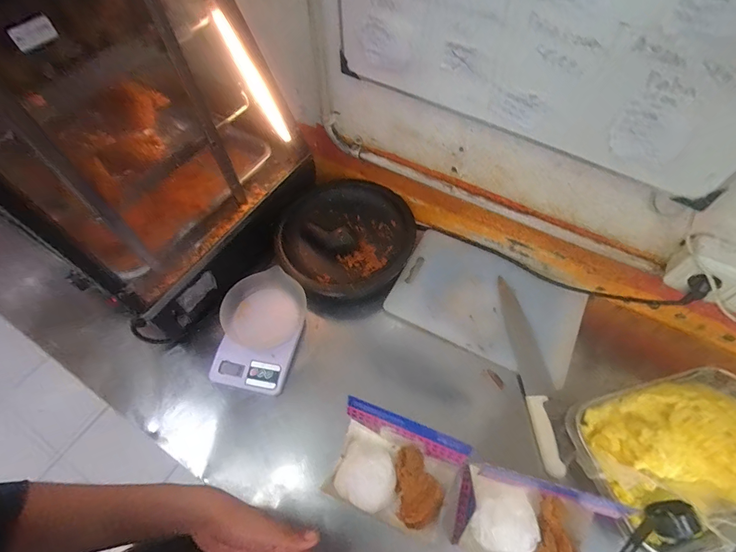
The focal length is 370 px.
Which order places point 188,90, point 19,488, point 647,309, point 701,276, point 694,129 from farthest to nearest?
1. point 647,309
2. point 188,90
3. point 701,276
4. point 694,129
5. point 19,488

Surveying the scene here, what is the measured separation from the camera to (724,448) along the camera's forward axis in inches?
20.97

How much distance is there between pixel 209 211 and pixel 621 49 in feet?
2.241

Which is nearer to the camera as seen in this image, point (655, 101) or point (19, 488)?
point (19, 488)

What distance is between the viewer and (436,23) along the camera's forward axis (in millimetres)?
528

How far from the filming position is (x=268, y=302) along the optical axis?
73.0 centimetres

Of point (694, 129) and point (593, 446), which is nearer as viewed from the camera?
point (694, 129)

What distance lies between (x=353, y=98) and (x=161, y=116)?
360 mm

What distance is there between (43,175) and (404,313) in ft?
1.976

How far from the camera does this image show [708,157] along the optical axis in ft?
1.499

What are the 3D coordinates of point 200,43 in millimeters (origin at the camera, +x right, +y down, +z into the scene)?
(-259, -358, 576)

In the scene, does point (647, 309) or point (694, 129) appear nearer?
point (694, 129)

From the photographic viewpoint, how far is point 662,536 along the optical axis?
51.4cm

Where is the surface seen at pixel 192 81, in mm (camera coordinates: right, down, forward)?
(-281, -311, 597)

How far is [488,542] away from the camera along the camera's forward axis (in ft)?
1.696

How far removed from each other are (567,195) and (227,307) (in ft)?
2.138

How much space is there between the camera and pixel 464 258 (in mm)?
830

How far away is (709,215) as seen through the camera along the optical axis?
518 mm

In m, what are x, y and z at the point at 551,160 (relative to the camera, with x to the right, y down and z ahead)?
(0.296, -0.186, 0.601)

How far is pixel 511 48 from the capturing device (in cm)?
50.0

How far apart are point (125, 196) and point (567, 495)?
0.776 meters

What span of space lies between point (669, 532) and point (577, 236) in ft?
1.503

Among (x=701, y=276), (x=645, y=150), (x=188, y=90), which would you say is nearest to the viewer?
(x=645, y=150)
